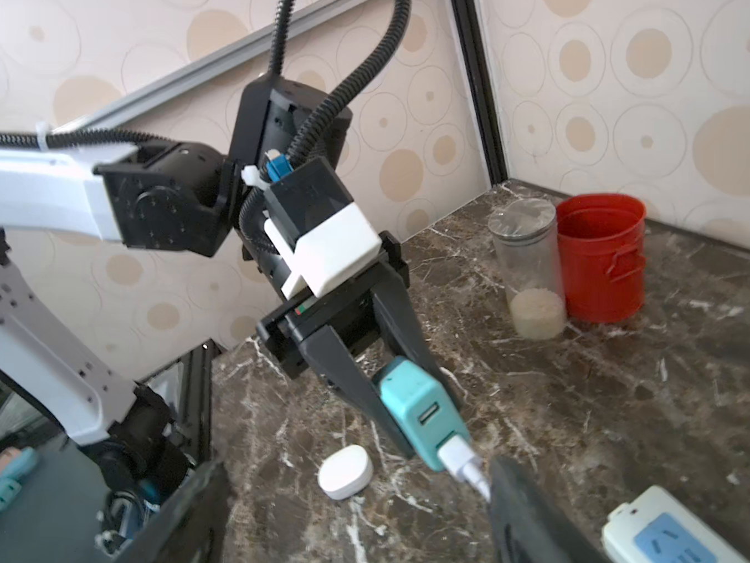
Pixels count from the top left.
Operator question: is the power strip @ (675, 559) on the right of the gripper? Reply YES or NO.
YES.
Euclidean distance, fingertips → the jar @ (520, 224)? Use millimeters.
~359 mm.
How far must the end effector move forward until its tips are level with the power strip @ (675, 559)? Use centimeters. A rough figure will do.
~8 cm.
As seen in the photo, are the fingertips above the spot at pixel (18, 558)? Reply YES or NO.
YES.
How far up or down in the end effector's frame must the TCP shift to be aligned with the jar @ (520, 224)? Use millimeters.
Down: 50 mm.
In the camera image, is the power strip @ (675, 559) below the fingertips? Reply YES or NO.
YES.
